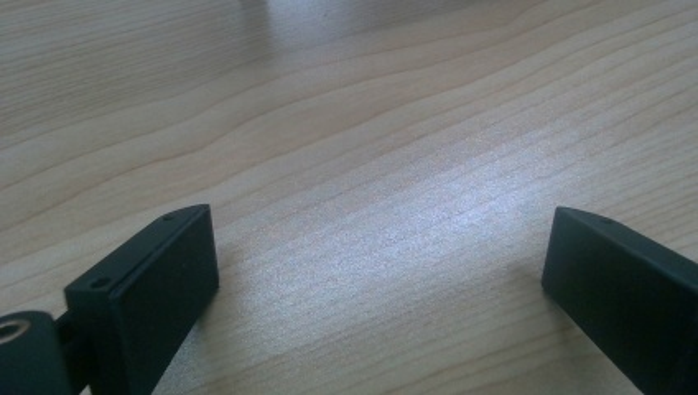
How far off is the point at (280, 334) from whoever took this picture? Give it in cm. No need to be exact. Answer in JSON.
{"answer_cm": 9}
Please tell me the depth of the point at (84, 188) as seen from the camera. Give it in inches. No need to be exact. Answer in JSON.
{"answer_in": 4}
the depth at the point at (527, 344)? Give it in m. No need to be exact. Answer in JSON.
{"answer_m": 0.09}
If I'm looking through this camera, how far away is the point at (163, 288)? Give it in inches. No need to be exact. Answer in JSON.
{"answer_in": 3}
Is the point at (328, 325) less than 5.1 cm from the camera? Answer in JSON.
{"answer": false}
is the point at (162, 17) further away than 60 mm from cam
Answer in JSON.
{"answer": true}
